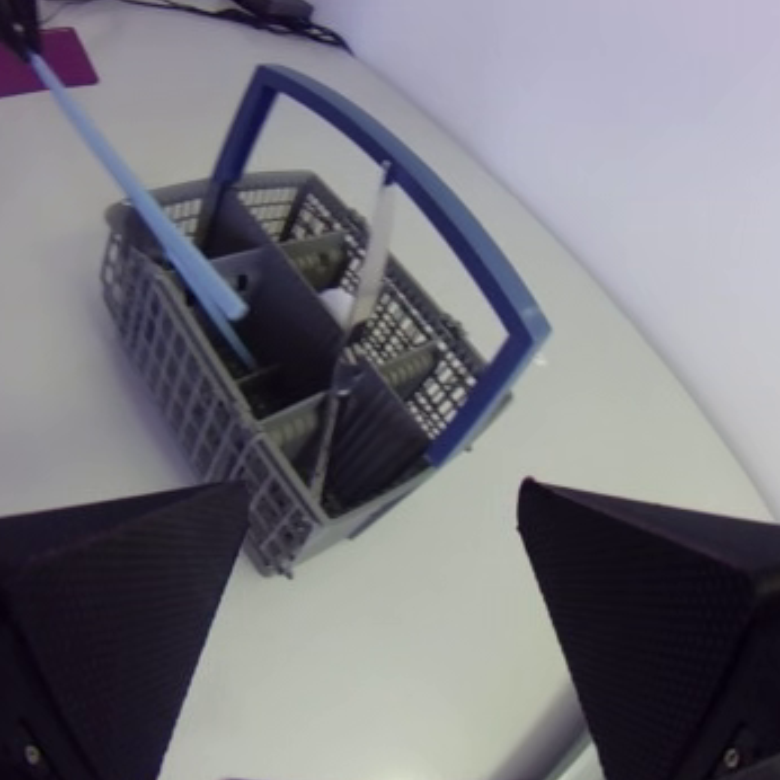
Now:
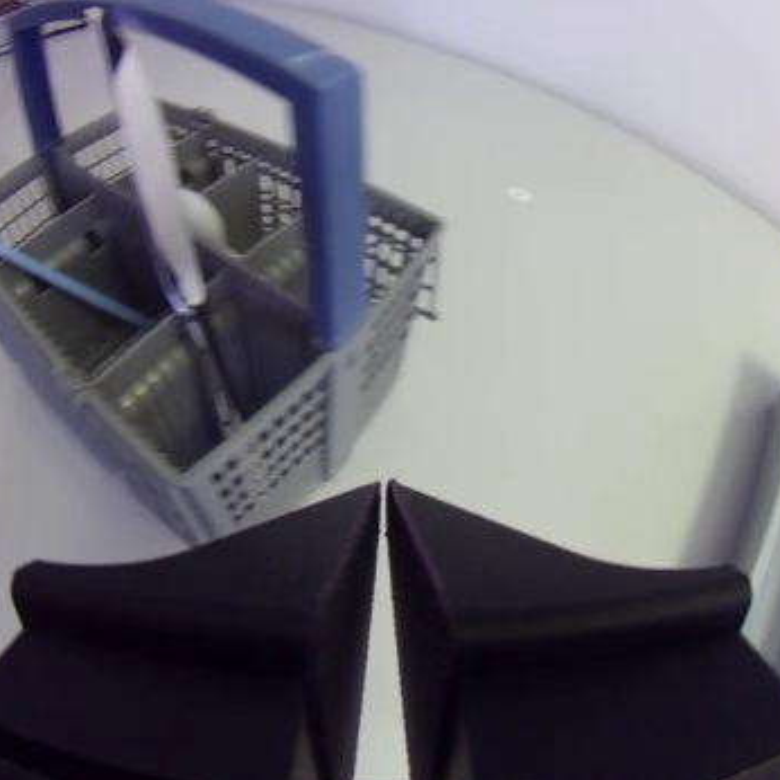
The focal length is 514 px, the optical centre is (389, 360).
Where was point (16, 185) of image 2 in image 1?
[189, 196]
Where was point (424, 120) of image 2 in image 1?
hidden
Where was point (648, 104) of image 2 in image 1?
[662, 308]
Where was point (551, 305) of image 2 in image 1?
[536, 456]
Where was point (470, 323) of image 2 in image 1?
[476, 451]
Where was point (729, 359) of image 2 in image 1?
hidden
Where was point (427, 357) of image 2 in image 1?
[440, 467]
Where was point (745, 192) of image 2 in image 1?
[712, 406]
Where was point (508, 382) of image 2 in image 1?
[491, 505]
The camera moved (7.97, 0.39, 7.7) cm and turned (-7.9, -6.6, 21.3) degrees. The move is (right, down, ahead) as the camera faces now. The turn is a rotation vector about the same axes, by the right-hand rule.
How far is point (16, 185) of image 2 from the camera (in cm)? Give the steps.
Same point in image 1: (189, 196)
Lens distortion: too large to triangulate
Depth by eye ≈ 22.0 cm
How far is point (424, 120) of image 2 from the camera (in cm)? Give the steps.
Same point in image 1: hidden, so can't triangulate
Depth by eye ≈ 50.3 cm
